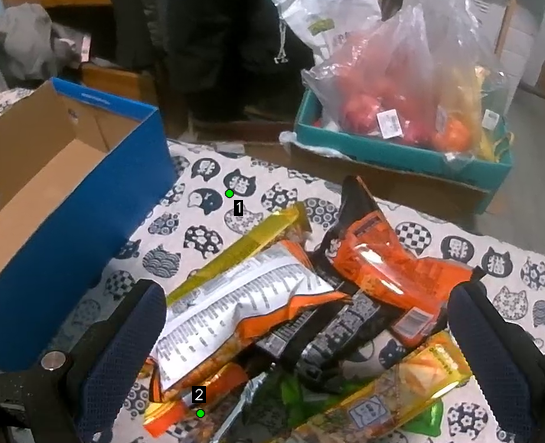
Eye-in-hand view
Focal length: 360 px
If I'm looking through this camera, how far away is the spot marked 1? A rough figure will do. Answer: 41 cm
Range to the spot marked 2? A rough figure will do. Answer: 25 cm
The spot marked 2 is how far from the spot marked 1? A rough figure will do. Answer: 24 cm
